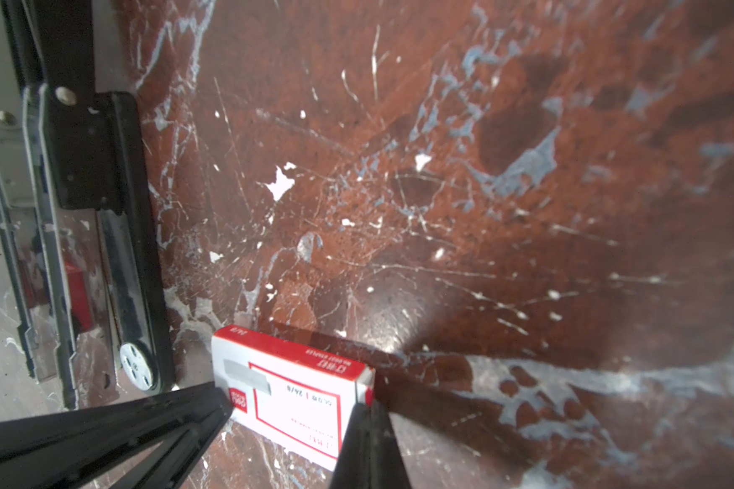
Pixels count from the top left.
Turning the picture a quarter turn clockwise, is the staples at pixel (295, 393) then above or below the marble at pixel (584, 219)?
Answer: above
Filling the blank in 'the staples at pixel (295, 393) is to the ___ of the marble at pixel (584, 219)', which word makes it false, left or right?
Answer: right
If fog creeps into the image from the top edge, which of the staples at pixel (295, 393) or the marble at pixel (584, 219) is swallowed first?
Answer: the marble
Does reaching the marble at pixel (584, 219) with the camera take a longer move than reaching the staples at pixel (295, 393)?
Answer: no
